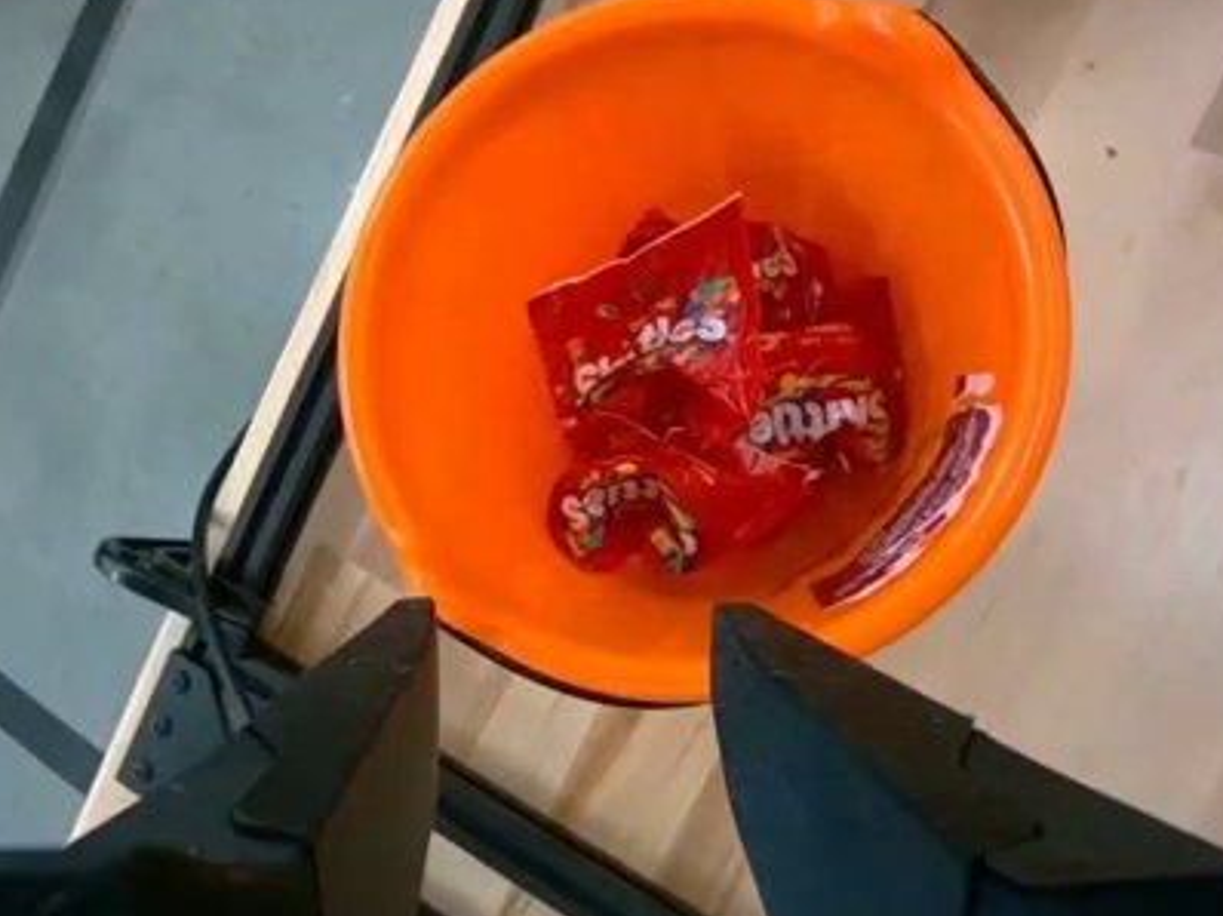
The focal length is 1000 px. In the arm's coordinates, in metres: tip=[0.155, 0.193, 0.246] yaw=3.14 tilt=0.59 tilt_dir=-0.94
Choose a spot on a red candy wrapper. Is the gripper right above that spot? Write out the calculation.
Red candy wrapper: pixel (646, 327)
Spot straight below the gripper: (791, 605)
Offset right in the picture ≈ -0.032 m
Offset up in the picture ≈ 0.083 m
Picture right, in the arm's axes = (cos(yaw), sin(yaw)) = (cos(3.14), sin(3.14)) = (-1.000, 0.002)
Picture up, in the arm's axes = (-sin(yaw), cos(yaw)) = (-0.002, -1.000)
Move = offset right × picture right + offset up × picture up = -0.032 × (-1.000, 0.002) + 0.083 × (-0.002, -1.000) = (0.032, -0.083) m
Target = tip + move = (0.155, 0.193) + (0.032, -0.083) = (0.187, 0.110) m
Distance to move = √(0.032² + (-0.083)²) = 0.089 m
Lined up (within 0.02 m)? 0.089 ≥ 0.02, so no
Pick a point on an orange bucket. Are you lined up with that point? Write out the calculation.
Orange bucket: pixel (696, 93)
Spot straight below the gripper: (791, 605)
Offset right in the picture ≈ -0.009 m
Offset up in the picture ≈ 0.134 m
Picture right, in the arm's axes = (cos(yaw), sin(yaw)) = (cos(3.14), sin(3.14)) = (-1.000, 0.002)
Picture up, in the arm's axes = (-sin(yaw), cos(yaw)) = (-0.002, -1.000)
Move = offset right × picture right + offset up × picture up = -0.009 × (-1.000, 0.002) + 0.134 × (-0.002, -1.000) = (0.009, -0.134) m
Target = tip + move = (0.155, 0.193) + (0.009, -0.134) = (0.164, 0.059) m
Distance to move = √(0.009² + (-0.134)²) = 0.134 m
Lined up (within 0.02 m)? 0.134 ≥ 0.02, so no
